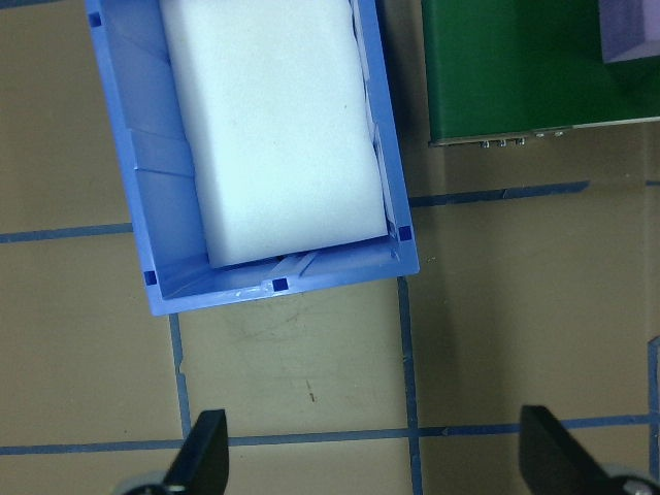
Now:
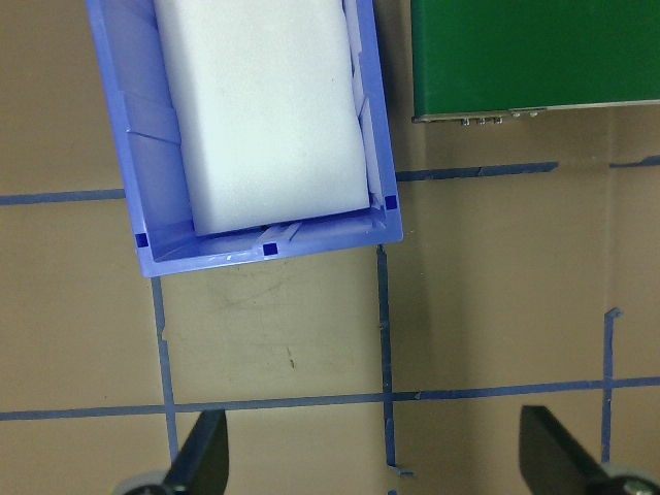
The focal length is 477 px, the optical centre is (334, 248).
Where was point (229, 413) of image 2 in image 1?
[248, 447]
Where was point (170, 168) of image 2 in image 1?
[183, 202]
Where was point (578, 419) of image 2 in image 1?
[621, 457]
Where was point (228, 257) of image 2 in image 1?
[238, 293]
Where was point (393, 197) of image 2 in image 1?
[407, 228]
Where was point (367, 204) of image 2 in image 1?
[385, 232]
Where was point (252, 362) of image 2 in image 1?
[271, 396]
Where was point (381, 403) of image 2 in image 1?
[406, 439]
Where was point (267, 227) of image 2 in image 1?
[283, 257]
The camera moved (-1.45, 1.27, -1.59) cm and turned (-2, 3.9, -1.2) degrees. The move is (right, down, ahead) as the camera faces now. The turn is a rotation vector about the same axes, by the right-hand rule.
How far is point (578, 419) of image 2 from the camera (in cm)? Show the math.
Match in image 1: (621, 457)
Lens distortion: small
Corrected for the turn = (621, 457) rotated by (2, -3.9, 1.2) degrees = (571, 436)
Parallax in y = 436 - 419 = 17 px
Pixels from centre = 436 - 248 = 188 px
Depth = (focal length * move down - pixels from centre * move ahead) / parallax = (477 * 1.27 - 188 * (-1.59)) / 17 = (605.79 - (-298.92)) / 17 = 904.71 / 17 = 53.2 cm
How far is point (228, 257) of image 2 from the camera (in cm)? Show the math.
Match in image 1: (238, 293)
Lens distortion: small
Corrected for the turn = (238, 293) rotated by (2, -3.9, 1.2) degrees = (203, 274)
Parallax in x = 203 - 228 = -25 px
Pixels from centre = 203 - 334 = -131 px
Depth = (focal length * move right - pixels from centre * move ahead) / parallax = (477 * (-1.45) - (-131) * (-1.59)) / (-25) = (-691.65 - 208.29) / (-25) = -899.94 / (-25) = 36.0 cm
